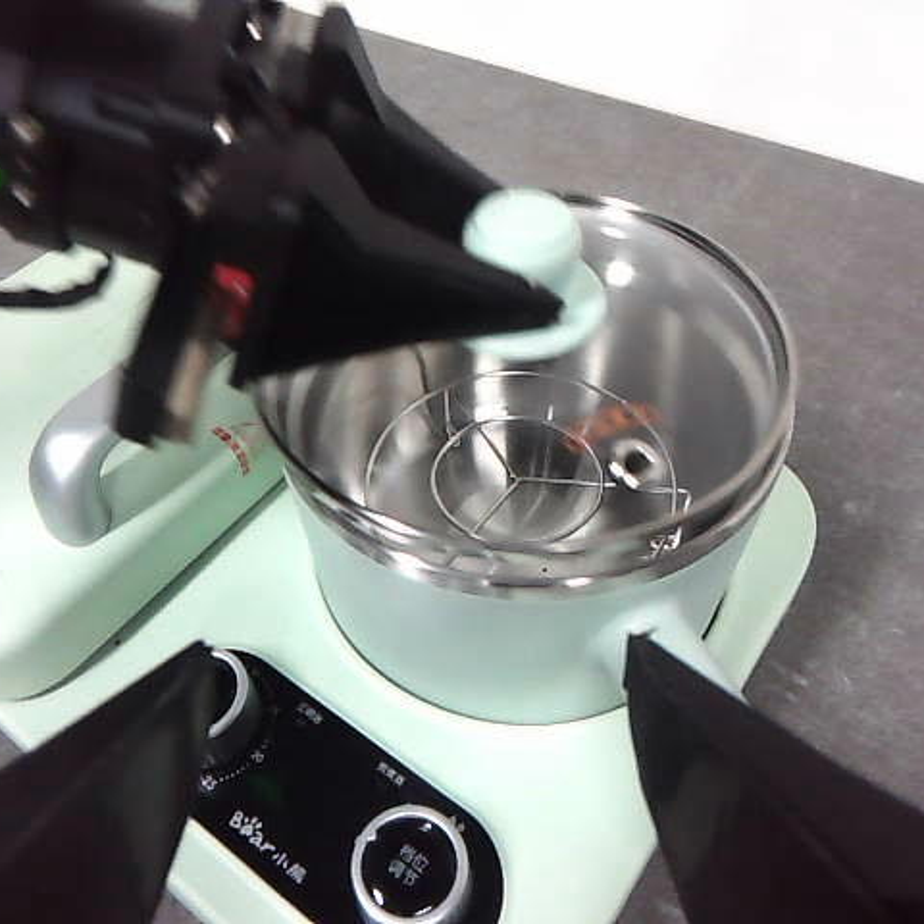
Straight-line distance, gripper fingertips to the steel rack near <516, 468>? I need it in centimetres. 20 centimetres in a straight line.
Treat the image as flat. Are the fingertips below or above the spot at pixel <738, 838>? The fingertips appear above the spot at pixel <738, 838> in the image.
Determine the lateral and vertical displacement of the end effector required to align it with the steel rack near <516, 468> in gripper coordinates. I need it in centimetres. It's 4 centimetres to the right and 4 centimetres down.
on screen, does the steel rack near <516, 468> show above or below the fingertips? In the photo, the steel rack near <516, 468> is above the fingertips.
